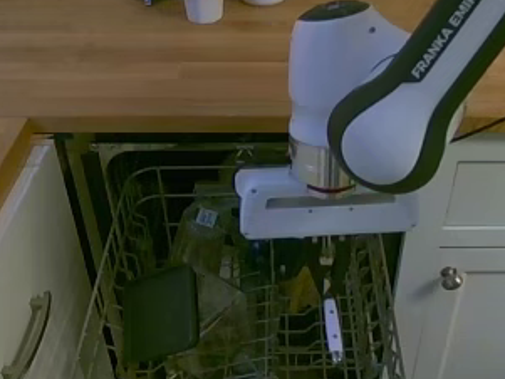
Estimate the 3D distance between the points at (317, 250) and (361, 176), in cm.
22.3
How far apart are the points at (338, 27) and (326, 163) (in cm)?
13.8
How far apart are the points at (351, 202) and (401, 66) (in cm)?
23.9
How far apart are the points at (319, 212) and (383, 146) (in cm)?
20.8
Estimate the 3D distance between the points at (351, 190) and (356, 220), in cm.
4.2
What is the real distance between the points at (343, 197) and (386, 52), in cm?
17.5
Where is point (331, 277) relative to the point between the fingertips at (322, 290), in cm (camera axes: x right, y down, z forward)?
0.8, -2.0, -2.4
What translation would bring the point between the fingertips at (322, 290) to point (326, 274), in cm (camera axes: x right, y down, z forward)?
0.2, -2.4, -2.7
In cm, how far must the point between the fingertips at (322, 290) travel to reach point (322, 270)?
4.1
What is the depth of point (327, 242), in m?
0.760
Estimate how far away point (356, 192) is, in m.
0.719
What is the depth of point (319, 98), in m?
0.638
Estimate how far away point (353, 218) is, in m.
0.737
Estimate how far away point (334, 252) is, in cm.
76.8
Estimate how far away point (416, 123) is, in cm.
52.4
